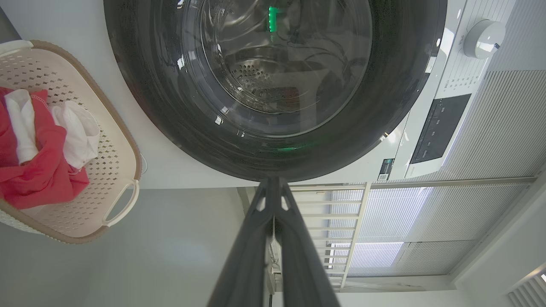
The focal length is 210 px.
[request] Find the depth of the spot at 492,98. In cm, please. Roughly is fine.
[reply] ~128cm
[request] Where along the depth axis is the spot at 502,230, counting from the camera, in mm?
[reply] ~1831mm
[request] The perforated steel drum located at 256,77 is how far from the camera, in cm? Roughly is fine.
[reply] ~41cm
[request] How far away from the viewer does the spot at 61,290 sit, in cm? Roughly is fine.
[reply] ~41cm
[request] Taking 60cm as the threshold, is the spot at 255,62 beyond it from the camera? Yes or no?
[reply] No
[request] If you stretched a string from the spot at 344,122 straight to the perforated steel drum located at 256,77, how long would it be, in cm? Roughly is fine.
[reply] ~19cm
